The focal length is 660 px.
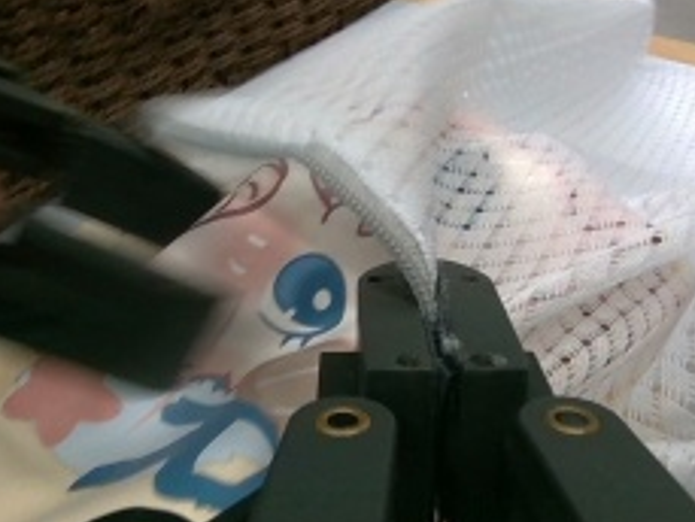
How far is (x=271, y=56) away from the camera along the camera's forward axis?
1.233 ft

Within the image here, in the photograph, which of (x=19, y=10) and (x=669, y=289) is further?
(x=19, y=10)

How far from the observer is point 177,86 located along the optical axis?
329 millimetres

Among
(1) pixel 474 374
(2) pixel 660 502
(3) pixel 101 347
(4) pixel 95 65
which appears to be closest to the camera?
(2) pixel 660 502

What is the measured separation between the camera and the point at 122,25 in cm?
29.6

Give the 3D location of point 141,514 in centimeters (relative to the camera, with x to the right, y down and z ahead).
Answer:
(-1.9, 2.3, 6.1)

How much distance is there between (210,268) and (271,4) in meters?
0.245

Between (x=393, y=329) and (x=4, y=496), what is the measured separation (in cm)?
14.0

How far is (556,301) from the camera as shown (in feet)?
0.490

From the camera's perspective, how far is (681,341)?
0.507 feet

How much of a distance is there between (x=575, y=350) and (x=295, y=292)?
67 millimetres

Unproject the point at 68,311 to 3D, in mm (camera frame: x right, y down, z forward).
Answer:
(-54, 10, 130)

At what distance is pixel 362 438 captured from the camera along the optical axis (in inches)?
2.69

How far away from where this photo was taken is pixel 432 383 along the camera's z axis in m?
0.079

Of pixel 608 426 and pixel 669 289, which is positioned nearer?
pixel 608 426

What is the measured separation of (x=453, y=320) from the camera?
9.1 centimetres

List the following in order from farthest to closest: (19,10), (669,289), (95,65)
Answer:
(95,65) → (19,10) → (669,289)

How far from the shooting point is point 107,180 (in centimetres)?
16.8

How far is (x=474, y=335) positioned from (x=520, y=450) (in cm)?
2.1

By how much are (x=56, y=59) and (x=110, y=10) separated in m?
0.032

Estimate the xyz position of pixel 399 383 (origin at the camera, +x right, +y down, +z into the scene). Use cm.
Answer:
(0.6, 1.5, 7.9)

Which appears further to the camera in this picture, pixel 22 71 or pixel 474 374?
pixel 22 71
